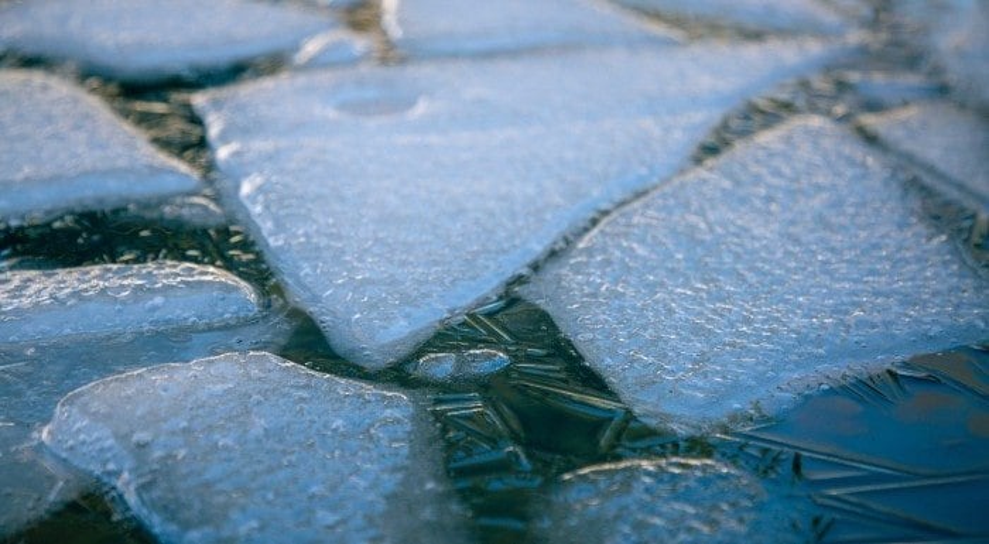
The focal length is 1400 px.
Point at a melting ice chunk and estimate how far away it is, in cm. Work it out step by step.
Position in the image: (461, 171)
Edge pixels: (257, 228), (834, 52)
Apparent span = √((834 − 257)² + (228 − 52)²) = 603 px
Real span ≈ 50.0 cm
Depth = focal length × real span ÷ apparent span = 1400 × 50.0 ÷ 603 = 116.1 cm
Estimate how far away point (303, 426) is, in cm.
90.0
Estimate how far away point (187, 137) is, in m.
1.199
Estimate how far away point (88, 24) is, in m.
1.388
